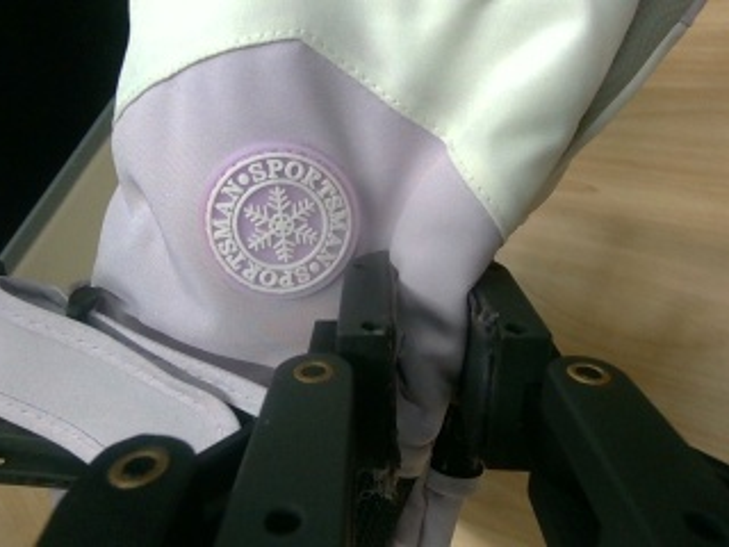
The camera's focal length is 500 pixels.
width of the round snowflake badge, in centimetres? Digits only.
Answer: 2.6
